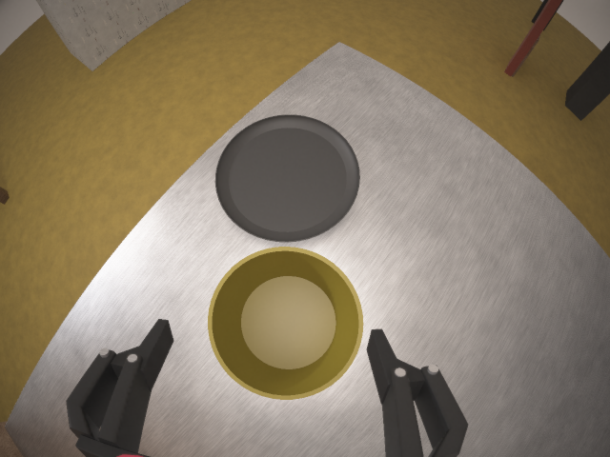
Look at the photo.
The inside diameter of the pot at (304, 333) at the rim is 5.4 inches.
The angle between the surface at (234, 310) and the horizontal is 78°.
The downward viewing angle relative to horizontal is 72°.
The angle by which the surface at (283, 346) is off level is 0°.
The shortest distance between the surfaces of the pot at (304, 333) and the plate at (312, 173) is 1.2 inches.
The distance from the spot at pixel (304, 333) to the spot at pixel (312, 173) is 8.1 inches.
